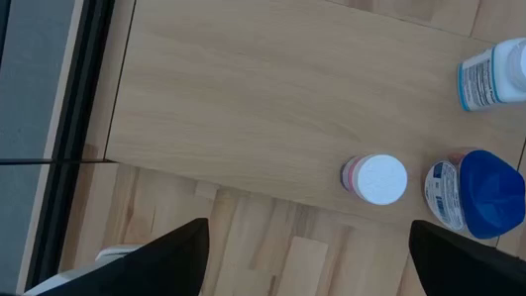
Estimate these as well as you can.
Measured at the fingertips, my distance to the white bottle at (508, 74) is 23.2 cm.
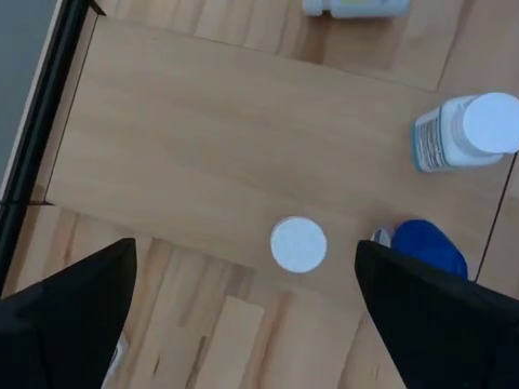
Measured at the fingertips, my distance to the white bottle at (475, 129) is 19.8 cm.
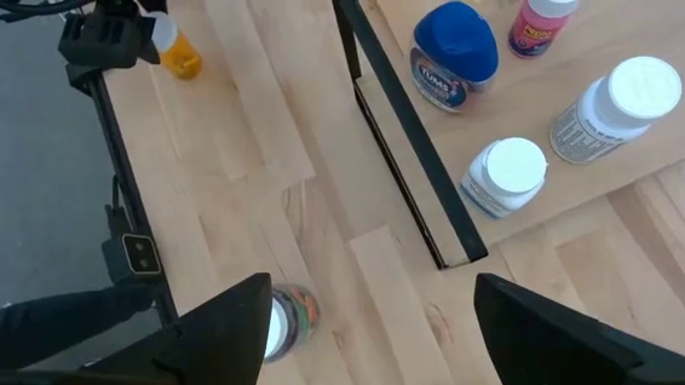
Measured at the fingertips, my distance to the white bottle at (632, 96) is 24.9 cm.
